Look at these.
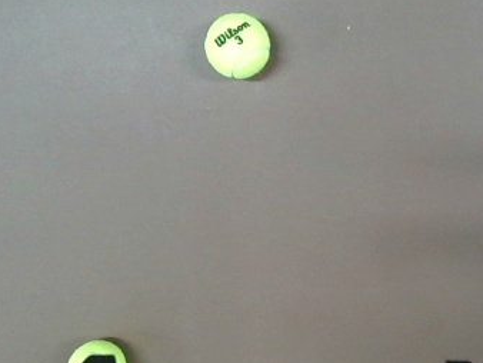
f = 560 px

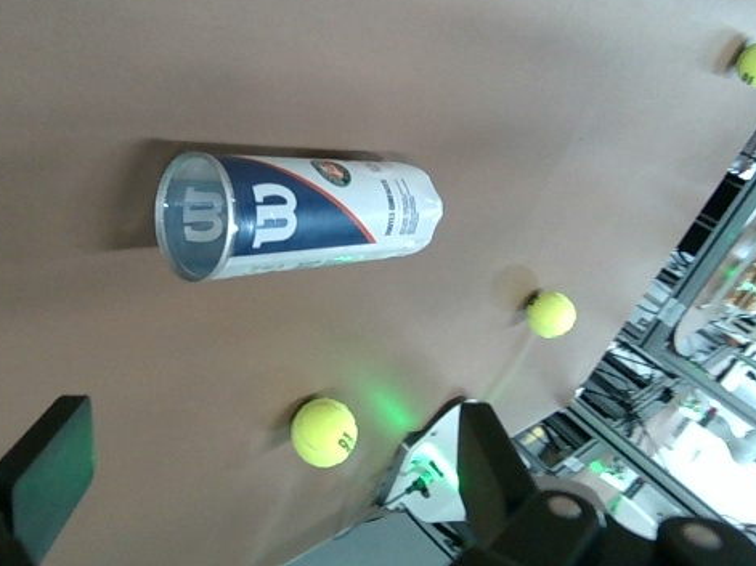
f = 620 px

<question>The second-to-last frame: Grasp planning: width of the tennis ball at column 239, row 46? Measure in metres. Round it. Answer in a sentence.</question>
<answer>The tennis ball at column 239, row 46 is approximately 0.07m in width.</answer>
